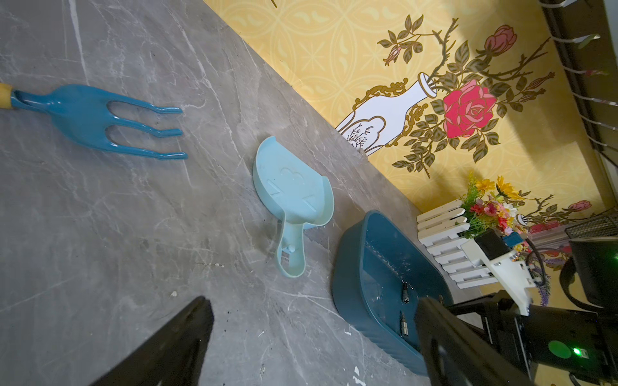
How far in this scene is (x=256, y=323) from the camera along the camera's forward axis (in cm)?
22.2

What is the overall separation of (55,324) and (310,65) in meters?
0.502

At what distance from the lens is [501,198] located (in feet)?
1.714

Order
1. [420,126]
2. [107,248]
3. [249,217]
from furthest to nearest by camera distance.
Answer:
1. [420,126]
2. [249,217]
3. [107,248]

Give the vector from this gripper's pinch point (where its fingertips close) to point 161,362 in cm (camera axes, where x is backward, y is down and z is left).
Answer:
(2.8, 0.1, 4.7)

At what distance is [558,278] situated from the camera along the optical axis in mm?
639

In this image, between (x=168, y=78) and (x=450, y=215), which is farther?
(x=450, y=215)

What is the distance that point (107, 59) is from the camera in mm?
237

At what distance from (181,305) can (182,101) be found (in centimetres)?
22.5

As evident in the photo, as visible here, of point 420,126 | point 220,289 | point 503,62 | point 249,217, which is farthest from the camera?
point 420,126

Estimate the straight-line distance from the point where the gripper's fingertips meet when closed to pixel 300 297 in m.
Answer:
0.190

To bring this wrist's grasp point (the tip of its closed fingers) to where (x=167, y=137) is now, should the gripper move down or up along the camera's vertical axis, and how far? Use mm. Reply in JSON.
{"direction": "up", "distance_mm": 103}

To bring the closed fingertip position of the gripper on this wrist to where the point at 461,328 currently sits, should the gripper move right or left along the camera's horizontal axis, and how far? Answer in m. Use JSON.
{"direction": "right", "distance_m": 0.052}

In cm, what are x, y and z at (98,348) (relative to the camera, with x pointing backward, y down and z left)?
(-14.8, 10.4, 14.6)

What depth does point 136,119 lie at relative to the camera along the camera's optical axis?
0.754 feet

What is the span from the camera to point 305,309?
26.6 centimetres

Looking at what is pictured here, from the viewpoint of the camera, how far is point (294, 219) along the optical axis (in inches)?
12.29

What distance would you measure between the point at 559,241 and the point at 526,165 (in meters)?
0.311

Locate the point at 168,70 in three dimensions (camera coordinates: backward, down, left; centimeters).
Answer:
(-28.4, -14.4, 18.8)

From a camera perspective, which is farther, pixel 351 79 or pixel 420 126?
pixel 420 126

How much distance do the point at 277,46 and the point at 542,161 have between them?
27.50 inches

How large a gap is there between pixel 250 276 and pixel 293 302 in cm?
6.2

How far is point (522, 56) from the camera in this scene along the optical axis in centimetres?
40.9

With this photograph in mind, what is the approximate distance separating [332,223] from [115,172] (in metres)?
0.286

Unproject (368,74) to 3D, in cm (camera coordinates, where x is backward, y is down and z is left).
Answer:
(-47.1, -23.2, -12.5)

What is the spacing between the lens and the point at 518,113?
47.9 cm

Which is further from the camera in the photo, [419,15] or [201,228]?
[419,15]
